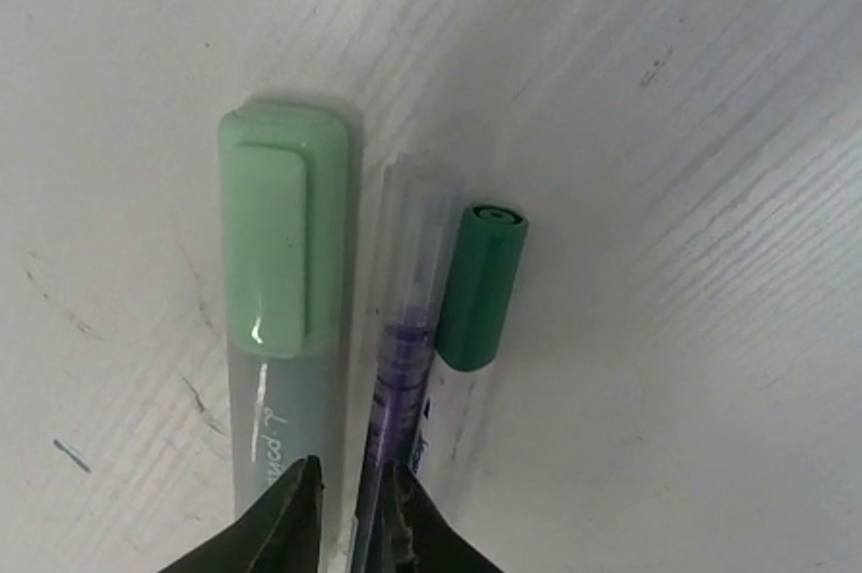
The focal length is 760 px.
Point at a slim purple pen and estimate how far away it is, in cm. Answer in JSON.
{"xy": [392, 446], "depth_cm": 16.7}
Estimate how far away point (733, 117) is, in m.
0.127
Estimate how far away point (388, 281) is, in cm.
15.5
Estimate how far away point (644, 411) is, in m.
0.159
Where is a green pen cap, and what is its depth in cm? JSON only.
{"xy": [483, 287], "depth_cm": 14.4}
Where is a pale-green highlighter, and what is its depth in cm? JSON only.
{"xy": [276, 335], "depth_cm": 14.8}
